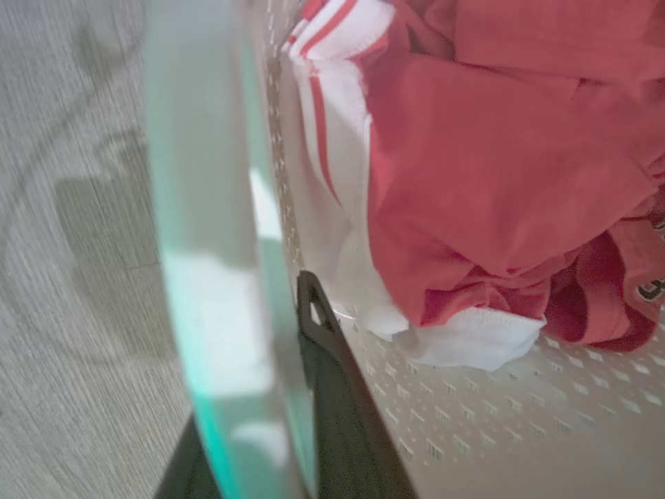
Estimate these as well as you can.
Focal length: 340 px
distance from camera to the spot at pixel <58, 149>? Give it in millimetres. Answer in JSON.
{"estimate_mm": 172}
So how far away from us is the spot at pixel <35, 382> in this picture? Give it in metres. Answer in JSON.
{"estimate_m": 0.21}
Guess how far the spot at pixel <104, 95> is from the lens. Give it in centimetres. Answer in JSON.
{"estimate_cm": 17}
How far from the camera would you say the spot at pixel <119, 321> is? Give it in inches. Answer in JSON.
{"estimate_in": 8}
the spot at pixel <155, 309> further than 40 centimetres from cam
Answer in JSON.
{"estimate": false}
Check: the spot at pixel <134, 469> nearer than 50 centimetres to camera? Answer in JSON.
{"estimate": true}
